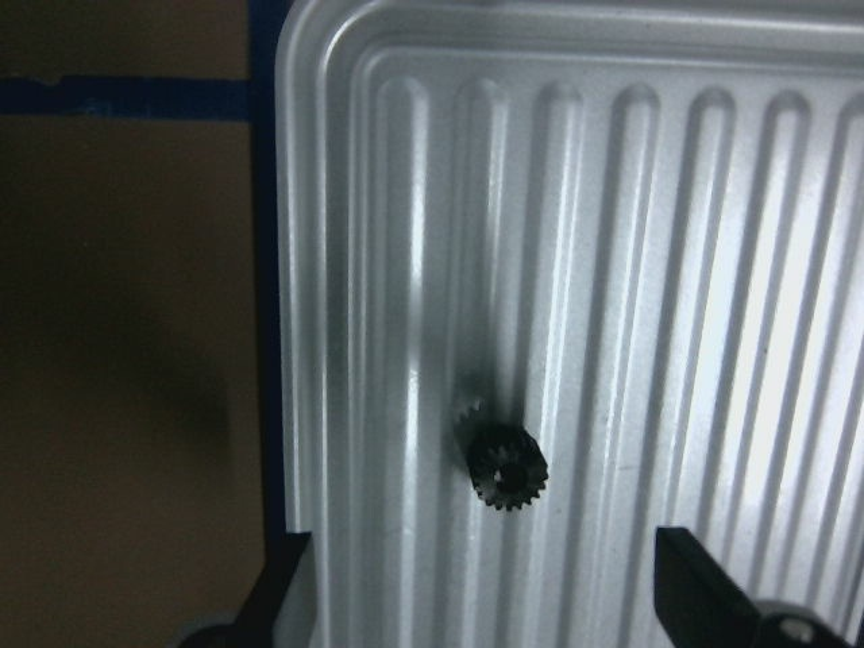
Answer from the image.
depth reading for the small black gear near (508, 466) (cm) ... 18
